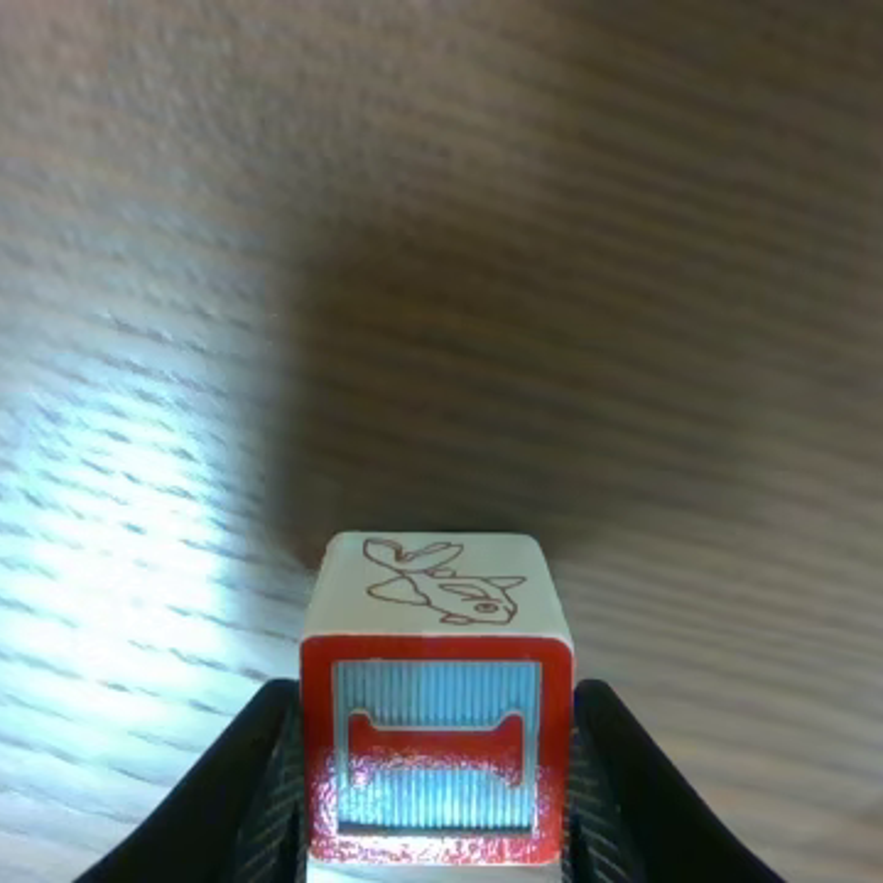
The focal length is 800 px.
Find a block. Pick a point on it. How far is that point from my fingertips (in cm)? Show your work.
Where the fingertips would meet: at (420, 724), depth ≈ 9.5 cm
Block: at (435, 636), depth ≈ 8.3 cm
Ahead = object depth - fingertip depth = 8.3 - 9.5 = -1.2 cm
Right of the fingertips ≈ 0.2 cm
Down from the fingertips ≈ -1.3 cm
Straight-line distance = √(ahead² + right² + down²) = √((-1.2)² + 0.2² + (-1.3)²) = 1.8 cm
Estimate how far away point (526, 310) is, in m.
0.107
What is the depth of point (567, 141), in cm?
10.2
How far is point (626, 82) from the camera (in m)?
0.101
